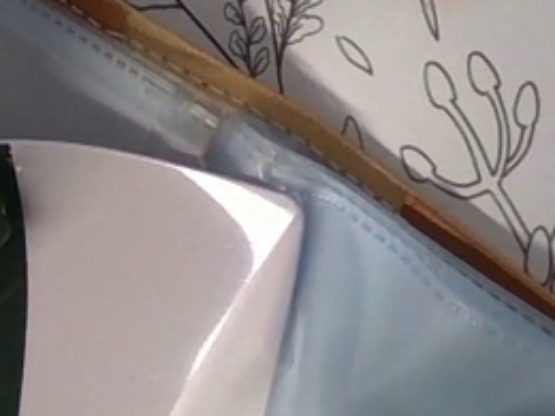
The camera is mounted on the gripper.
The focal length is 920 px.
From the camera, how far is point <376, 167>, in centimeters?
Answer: 10.7 cm.
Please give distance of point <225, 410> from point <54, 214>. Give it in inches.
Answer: 1.3 in.
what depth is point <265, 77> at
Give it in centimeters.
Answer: 11.8 cm.
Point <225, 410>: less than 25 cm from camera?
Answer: Yes.
